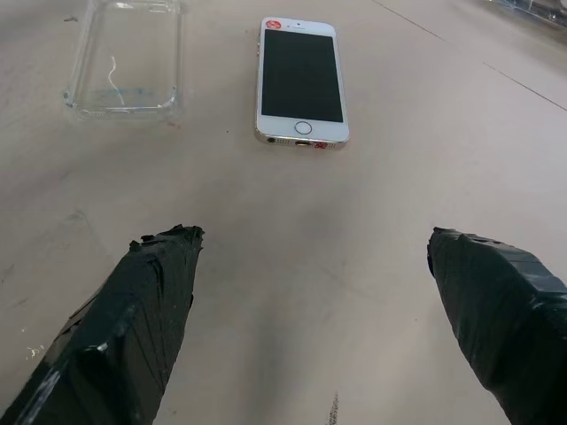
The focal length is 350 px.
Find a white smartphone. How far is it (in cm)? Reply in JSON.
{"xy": [299, 102], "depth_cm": 21.4}
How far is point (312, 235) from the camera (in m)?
0.172
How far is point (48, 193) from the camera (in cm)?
16.3
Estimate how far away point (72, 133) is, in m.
0.186
